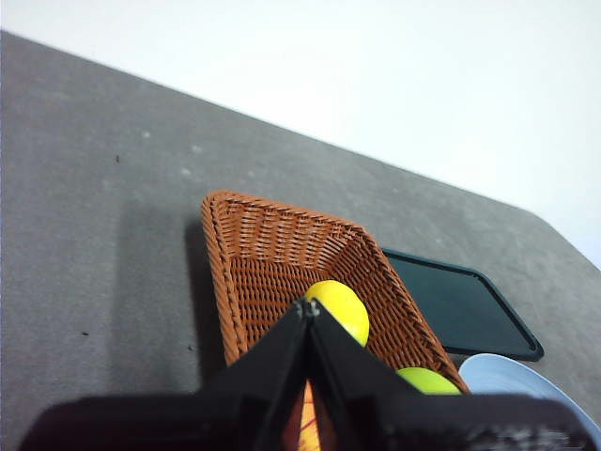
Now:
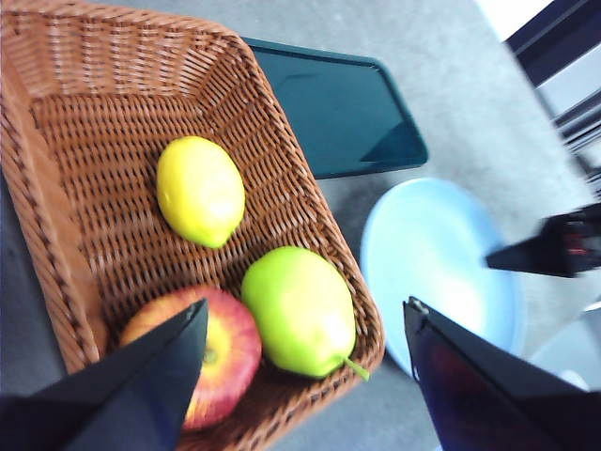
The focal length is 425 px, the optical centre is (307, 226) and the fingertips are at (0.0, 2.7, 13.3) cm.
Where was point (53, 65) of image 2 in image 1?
[241, 236]
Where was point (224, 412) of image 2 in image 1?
out of view
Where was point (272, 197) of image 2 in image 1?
[391, 342]
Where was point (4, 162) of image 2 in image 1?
[216, 276]
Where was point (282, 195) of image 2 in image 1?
[399, 340]
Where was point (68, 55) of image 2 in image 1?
[251, 231]
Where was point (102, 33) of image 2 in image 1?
[275, 219]
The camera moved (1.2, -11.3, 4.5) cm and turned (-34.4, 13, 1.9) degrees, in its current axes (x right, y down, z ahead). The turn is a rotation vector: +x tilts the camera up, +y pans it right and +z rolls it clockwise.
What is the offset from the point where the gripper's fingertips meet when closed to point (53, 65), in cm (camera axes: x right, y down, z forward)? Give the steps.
In image 1: (241, 236)
Lens distortion: small
Without the rotation = (241, 236) rotated by (34.4, -13, -1.9) degrees = (104, -57)
Disparity in y = -57 - 65 = -122 px
Pixels from centre = -57 - 226 = -283 px
Depth = (focal length × move down - pixels from centre × move ahead) / disparity = (425 × (-11.3) - (-283) × 4.5) / (-122) = (-4802.5 - (-1273.5)) / (-122) = -3529 / (-122) = 28.9 cm
Right of the camera ≈ -17.1 cm
Down from the camera ≈ -10.9 cm
From the fingertips = (right, down, depth) - fingertips = (-17.1, -10.9, 28.9) - (0.0, 2.7, 13.3) = (-17.1, -13.6, 15.6) cm
Between the fingers? no
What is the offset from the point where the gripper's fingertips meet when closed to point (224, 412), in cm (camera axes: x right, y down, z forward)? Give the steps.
In image 1: out of view, so can't triangulate
Estimated depth ≈ 22.0 cm
Right of the camera ≈ -4.2 cm
Down from the camera ≈ 9.5 cm
From the fingertips = (right, down, depth) - fingertips = (-4.2, 9.5, 22.0) - (0.0, 2.7, 13.3) = (-4.2, 6.8, 8.7) cm
Between the fingers? no
